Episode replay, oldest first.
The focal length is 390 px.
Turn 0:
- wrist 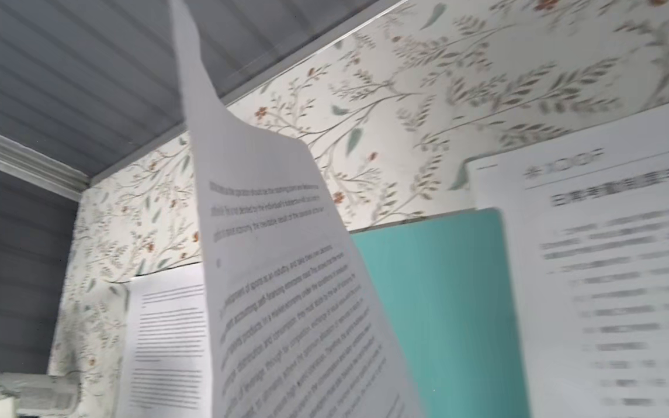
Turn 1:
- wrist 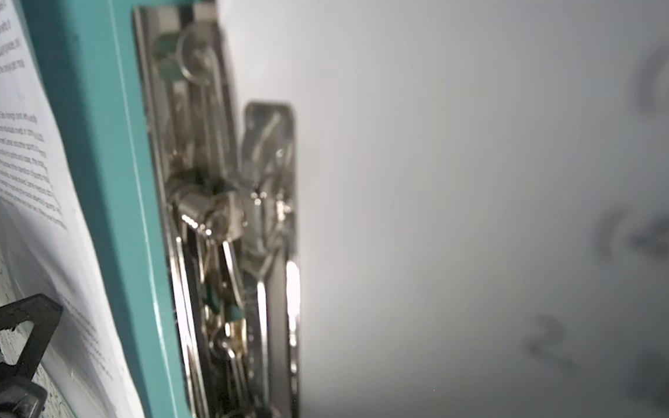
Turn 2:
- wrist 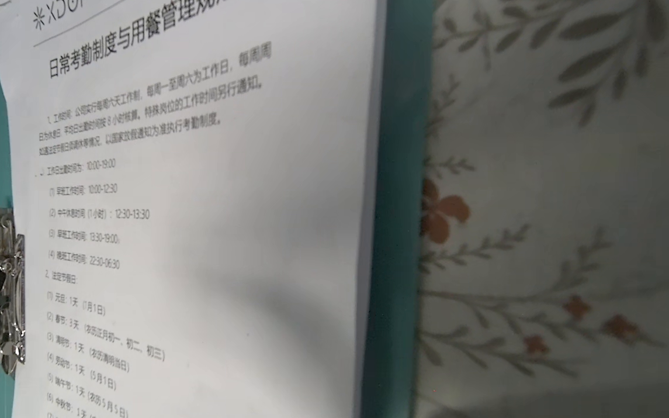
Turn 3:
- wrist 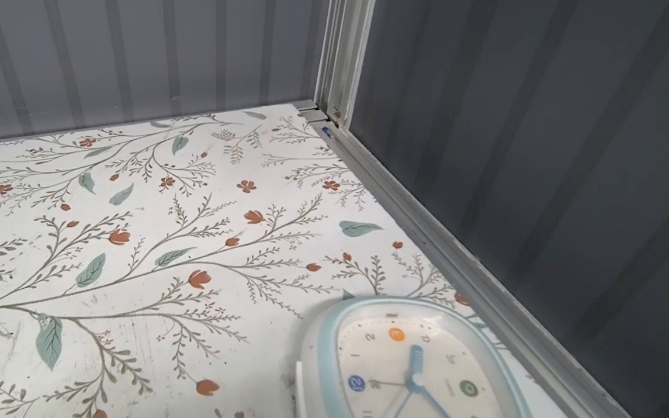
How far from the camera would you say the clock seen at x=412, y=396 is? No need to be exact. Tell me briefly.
I'd estimate 19 centimetres.
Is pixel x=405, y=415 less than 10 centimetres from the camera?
No.
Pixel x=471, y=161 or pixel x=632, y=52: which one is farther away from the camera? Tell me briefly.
I'd go with pixel x=471, y=161.
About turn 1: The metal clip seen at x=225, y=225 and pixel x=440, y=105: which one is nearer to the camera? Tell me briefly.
Pixel x=440, y=105, I think.
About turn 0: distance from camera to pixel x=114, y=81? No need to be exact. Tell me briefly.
Close to 56 centimetres.
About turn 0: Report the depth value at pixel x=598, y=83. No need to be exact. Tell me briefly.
The camera is 35 centimetres from pixel x=598, y=83.
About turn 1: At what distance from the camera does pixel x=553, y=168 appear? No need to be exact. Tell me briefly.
Roughly 4 centimetres.
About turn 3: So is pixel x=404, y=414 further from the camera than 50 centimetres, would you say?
No.
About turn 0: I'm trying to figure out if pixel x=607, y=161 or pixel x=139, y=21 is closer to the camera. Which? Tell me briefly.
The closer one is pixel x=607, y=161.
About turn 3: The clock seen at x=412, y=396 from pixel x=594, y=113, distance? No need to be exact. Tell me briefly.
I get 21 centimetres.
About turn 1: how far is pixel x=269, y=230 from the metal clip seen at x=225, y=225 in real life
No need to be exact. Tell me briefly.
Just about 1 centimetre.
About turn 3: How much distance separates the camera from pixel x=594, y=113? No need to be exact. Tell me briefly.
I'd estimate 30 centimetres.
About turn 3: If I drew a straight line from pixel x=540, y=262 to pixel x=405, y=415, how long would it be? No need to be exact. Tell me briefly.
20 centimetres or so.
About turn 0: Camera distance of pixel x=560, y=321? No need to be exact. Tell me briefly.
Approximately 31 centimetres.
